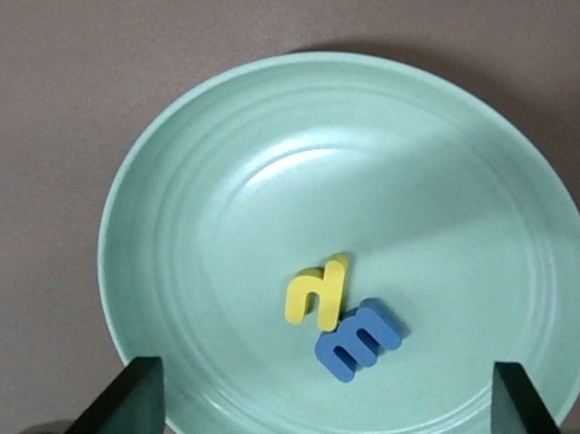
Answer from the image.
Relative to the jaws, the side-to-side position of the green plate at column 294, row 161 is 1.8 cm to the left.
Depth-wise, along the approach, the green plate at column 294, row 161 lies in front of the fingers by 7.0 cm.
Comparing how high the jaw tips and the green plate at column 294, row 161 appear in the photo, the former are lower.
